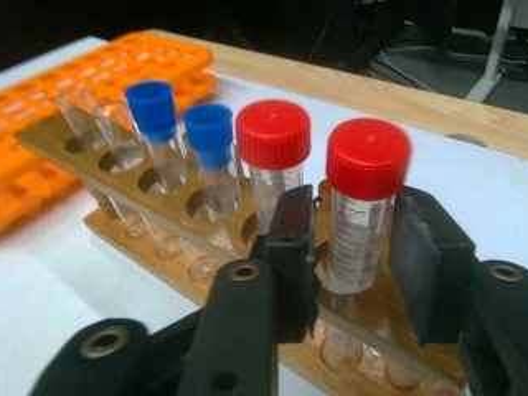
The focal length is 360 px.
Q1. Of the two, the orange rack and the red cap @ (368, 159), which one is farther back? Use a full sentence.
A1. Between the orange rack and the red cap @ (368, 159), the one lying at greater depth is the orange rack.

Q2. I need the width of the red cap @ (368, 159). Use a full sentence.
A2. To fit around the red cap @ (368, 159), the fingers should spread 1.6 centimetres.

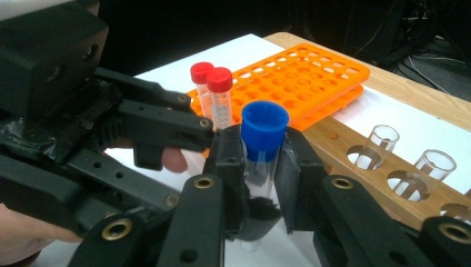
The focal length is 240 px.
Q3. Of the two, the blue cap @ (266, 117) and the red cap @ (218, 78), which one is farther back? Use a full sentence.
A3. Between the blue cap @ (266, 117) and the red cap @ (218, 78), the one lying at greater depth is the red cap.

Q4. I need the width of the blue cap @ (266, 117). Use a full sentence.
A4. To fit around the blue cap @ (266, 117), the fingers should spread 1.3 centimetres.

